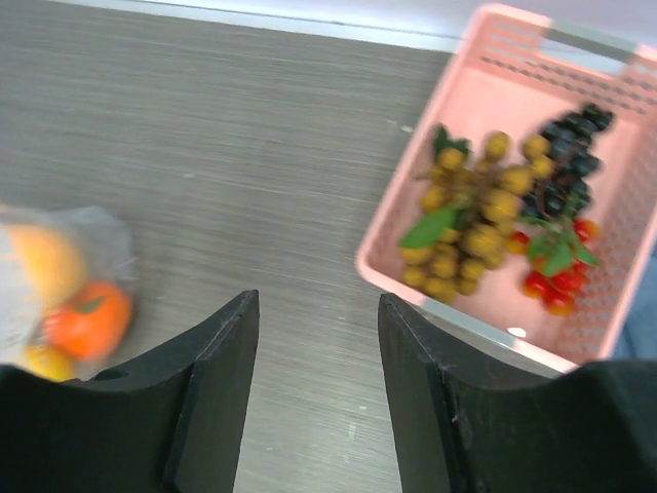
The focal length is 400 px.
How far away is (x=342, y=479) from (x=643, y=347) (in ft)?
1.00

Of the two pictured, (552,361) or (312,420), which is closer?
(552,361)

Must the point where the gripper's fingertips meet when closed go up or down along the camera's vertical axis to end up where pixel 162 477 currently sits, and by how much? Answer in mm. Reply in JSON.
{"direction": "down", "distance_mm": 21}

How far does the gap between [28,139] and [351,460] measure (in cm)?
55.6

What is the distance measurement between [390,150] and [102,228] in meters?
0.35

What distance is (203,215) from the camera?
0.47 metres

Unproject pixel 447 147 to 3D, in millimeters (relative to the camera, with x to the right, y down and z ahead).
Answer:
(126, -105, 409)

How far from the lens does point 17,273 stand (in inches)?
13.06

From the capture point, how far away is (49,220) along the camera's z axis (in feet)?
1.23

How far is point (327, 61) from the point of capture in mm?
486

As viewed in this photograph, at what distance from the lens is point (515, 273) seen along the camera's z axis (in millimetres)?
404

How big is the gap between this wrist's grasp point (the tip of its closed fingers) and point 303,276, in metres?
0.29

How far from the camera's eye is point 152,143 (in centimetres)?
49.4

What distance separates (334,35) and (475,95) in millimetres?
187

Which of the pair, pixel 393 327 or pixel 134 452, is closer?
pixel 134 452

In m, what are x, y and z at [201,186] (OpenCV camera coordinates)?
(-0.143, -0.076, 0.474)

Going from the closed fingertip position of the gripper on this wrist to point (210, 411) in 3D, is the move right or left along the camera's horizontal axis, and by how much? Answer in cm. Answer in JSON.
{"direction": "left", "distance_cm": 2.2}

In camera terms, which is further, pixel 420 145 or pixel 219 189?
pixel 219 189

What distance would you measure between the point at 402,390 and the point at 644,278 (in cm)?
38.8

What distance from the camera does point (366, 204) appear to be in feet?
1.46

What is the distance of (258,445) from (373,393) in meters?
0.13

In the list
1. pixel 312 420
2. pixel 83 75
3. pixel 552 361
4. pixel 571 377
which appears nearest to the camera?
pixel 571 377

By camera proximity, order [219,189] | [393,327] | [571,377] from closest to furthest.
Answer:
1. [571,377]
2. [393,327]
3. [219,189]

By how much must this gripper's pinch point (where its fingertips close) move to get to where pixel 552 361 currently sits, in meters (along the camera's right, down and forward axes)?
(0.186, 0.070, 0.170)

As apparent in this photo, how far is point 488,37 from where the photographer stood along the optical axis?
1.326 ft

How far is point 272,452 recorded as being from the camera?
1.330 ft

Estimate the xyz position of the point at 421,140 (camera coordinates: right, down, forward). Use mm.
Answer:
(88, -100, 362)
